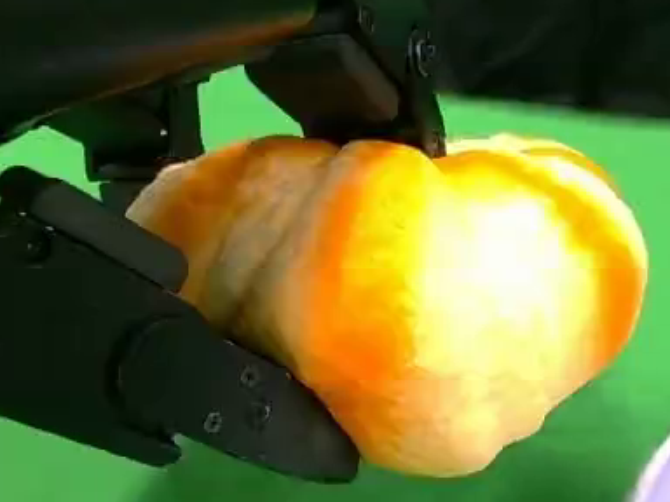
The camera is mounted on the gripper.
[INFO] the surface at (533, 70) depth estimate: 30.2 in
[INFO] the surface at (68, 363) to the surface at (533, 70) straight line: 29.9 in
[INFO] the surface at (419, 487) camera range: 7.4 in
[INFO] the surface at (28, 345) z distance from camera: 3.1 in
[INFO] the surface at (628, 265) range from camera: 5.0 in
[INFO] the surface at (519, 476) depth from viewpoint: 7.5 in
[INFO] the surface at (669, 91) camera range: 28.4 in
[INFO] Distance (the surface at (419, 487), the surface at (519, 476)): 1.1 in
